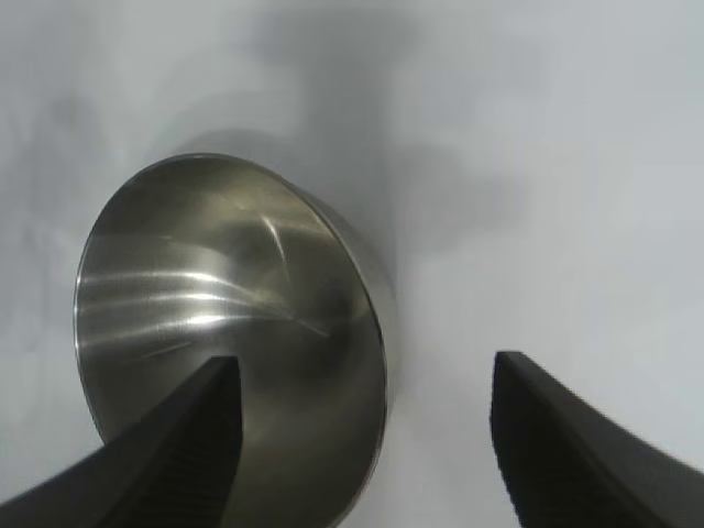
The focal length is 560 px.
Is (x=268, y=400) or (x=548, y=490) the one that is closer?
(x=548, y=490)

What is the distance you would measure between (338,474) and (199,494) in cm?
21.0

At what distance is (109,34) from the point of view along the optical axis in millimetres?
417

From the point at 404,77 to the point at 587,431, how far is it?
26.8cm

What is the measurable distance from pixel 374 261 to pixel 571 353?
111 millimetres

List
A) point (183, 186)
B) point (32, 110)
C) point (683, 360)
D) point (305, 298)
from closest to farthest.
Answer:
point (683, 360)
point (183, 186)
point (305, 298)
point (32, 110)

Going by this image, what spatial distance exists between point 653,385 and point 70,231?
403 millimetres

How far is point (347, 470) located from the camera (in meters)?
0.288

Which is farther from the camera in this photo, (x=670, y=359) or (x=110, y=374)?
(x=110, y=374)

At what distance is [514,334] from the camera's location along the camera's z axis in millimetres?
300

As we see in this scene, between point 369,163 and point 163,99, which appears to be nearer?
point 369,163

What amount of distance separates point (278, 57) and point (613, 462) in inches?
12.90

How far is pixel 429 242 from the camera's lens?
0.318 m

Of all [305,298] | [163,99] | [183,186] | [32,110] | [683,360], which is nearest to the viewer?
[683,360]

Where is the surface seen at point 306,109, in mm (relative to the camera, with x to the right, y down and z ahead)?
(-30, -88, 349)

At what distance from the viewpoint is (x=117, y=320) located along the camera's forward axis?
12.73 inches

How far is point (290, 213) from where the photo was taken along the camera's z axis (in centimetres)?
34.7

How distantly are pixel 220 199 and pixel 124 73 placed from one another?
0.503 ft

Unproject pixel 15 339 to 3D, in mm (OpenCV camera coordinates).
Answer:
(-276, 72, 463)

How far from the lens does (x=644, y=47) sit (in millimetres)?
273

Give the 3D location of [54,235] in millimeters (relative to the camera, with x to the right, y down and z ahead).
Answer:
(-234, -12, 443)

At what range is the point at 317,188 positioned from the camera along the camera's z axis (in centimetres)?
34.6

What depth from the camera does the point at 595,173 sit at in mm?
282
